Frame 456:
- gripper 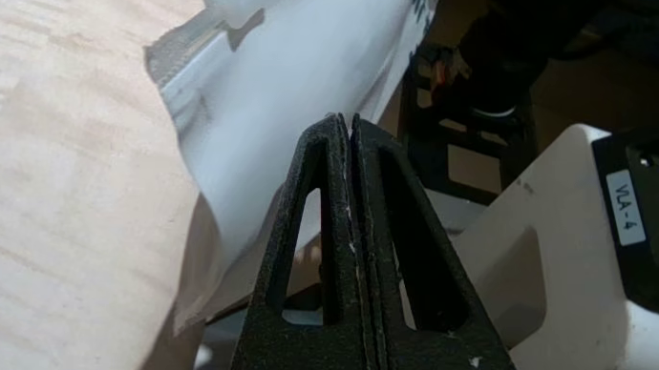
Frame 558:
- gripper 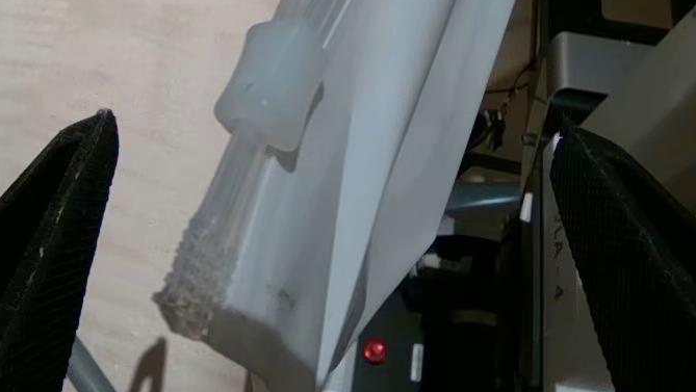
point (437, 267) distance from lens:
86.3cm
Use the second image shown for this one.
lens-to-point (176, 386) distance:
24.7cm
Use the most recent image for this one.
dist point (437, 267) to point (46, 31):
64.2cm
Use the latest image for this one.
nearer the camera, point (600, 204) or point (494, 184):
point (600, 204)
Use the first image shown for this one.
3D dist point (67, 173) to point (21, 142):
2.8cm
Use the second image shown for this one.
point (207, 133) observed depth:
28.9cm
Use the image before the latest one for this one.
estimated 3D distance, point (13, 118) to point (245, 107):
23.3cm
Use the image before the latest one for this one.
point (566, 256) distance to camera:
31.5cm
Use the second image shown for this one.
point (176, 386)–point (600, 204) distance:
18.3cm
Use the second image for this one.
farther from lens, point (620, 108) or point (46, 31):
point (620, 108)
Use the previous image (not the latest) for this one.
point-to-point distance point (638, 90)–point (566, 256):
199.2cm
